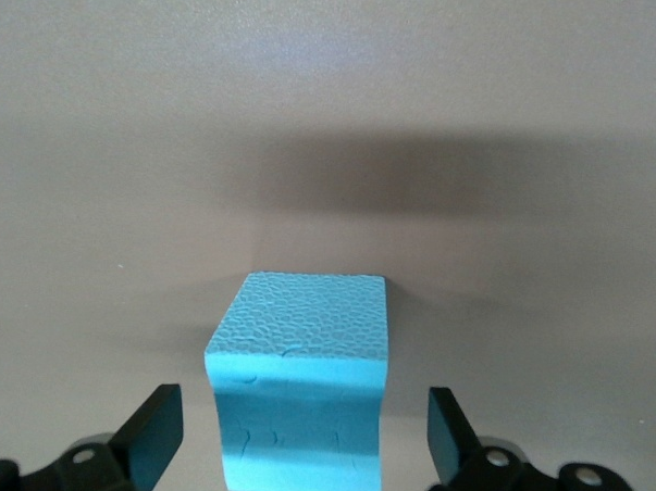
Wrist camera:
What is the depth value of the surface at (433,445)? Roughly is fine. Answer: 5 inches
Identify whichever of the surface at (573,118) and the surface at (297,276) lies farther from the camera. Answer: The surface at (297,276)
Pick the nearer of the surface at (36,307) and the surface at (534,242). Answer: The surface at (534,242)
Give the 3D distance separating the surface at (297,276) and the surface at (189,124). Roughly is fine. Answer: 3 inches
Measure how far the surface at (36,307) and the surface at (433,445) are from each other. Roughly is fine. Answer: 8 inches
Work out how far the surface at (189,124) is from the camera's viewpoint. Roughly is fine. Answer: 7 inches
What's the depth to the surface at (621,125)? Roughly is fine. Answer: 6 inches
